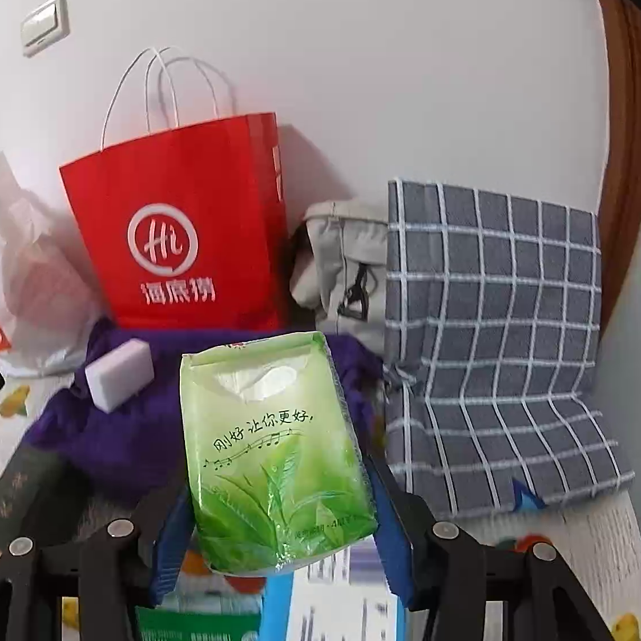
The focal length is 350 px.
The estimated width of the green tissue pack is 5.2cm.
The estimated depth of the green tissue pack from the camera is 10.1cm.
